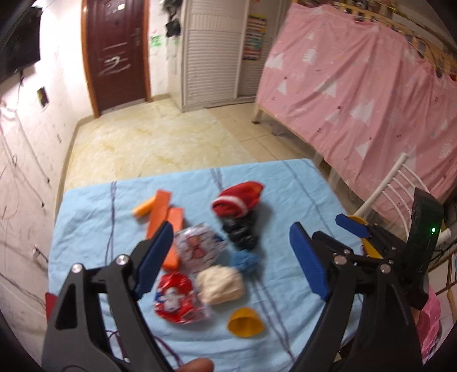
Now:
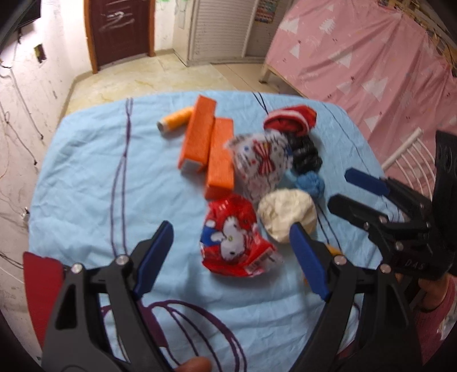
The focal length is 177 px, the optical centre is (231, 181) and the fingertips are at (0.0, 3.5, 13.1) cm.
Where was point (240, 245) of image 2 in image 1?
[176, 304]
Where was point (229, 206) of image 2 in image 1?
[171, 280]
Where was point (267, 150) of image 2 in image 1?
[196, 242]
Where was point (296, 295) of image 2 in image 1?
[228, 339]
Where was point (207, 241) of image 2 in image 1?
[157, 300]
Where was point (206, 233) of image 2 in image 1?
[157, 294]
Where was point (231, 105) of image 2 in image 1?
[190, 187]
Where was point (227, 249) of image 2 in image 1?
[168, 306]
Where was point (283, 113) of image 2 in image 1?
[224, 198]
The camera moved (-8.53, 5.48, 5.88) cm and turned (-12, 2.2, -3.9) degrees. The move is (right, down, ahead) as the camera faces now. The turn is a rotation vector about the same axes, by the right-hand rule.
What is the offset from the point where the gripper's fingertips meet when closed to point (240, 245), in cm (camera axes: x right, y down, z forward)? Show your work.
Same point in image 1: (176, 304)
Lens distortion: too large to triangulate
Depth ≈ 12.2 cm
Right of the camera ≈ 0.7 cm
Down from the camera ≈ 4.6 cm
Offset = (right, down, depth) - fingertips = (0.7, 4.6, 12.2) - (0.0, 3.5, 13.1) = (0.7, 1.1, -0.9) cm
Between the fingers? yes
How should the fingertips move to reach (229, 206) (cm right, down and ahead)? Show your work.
Same point in image 1: (171, 280)
Lens distortion: too large to triangulate
Depth ≈ 13.6 cm
Right of the camera = (x - centre x) * depth / focal length = (229 - 231) * 13.6 / 177 = -0.2 cm
Down from the camera = (y - centre y) * depth / focal length = (206 - 181) * 13.6 / 177 = 1.9 cm
Offset = (right, down, depth) - fingertips = (-0.2, 1.9, 13.6) - (0.0, 3.5, 13.1) = (-0.2, -1.6, 0.5) cm
Between the fingers? maybe
